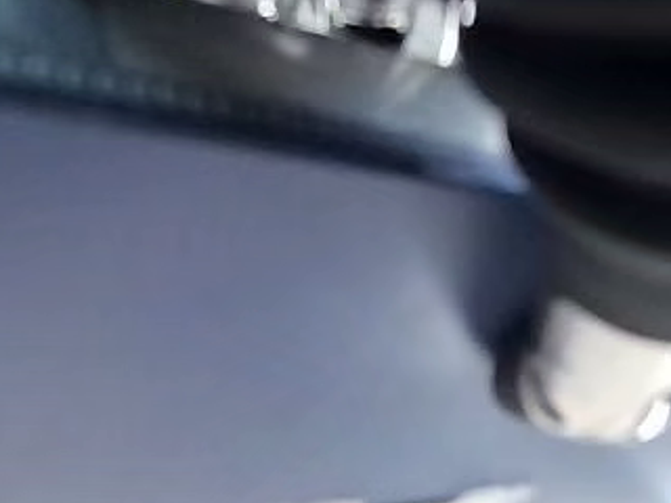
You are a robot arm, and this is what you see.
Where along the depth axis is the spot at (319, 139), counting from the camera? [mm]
Approx. 67 mm
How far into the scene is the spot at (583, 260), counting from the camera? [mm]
Approx. 75 mm
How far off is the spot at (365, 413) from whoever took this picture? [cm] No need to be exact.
Approx. 9 cm
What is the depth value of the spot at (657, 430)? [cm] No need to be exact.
Approx. 13 cm
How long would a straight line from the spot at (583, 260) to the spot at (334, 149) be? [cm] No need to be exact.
Approx. 3 cm
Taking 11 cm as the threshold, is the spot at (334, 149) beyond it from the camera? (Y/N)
N
